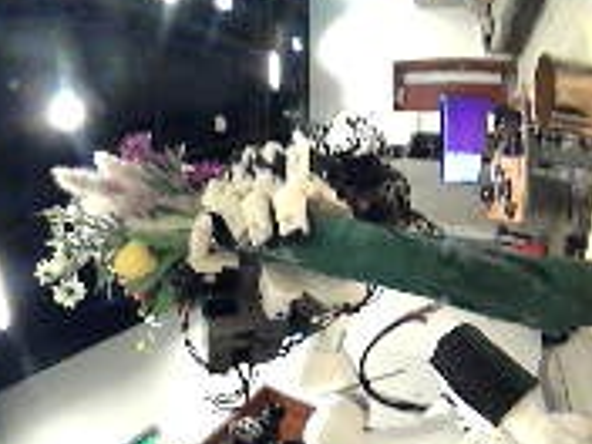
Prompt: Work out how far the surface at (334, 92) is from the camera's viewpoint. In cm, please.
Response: Around 409.8 cm.

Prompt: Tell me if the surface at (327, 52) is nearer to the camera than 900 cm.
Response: Yes.

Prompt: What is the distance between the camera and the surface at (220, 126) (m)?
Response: Around 3.215 m.

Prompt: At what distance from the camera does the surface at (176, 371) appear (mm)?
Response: Around 1869 mm.

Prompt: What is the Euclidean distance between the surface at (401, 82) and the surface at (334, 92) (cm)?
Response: Around 113.7 cm.

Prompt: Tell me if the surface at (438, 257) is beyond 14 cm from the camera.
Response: No.

